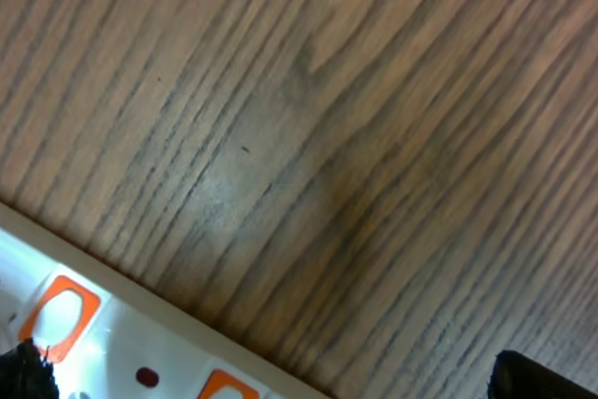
Give me the side offset to the white power strip, measured from the fingertips.
1. 3.0 centimetres left
2. 3.0 centimetres right
Answer: 1
Going 1 centimetre along the direction the fingers point: short of the white power strip still?
1. Yes
2. No
Answer: 1
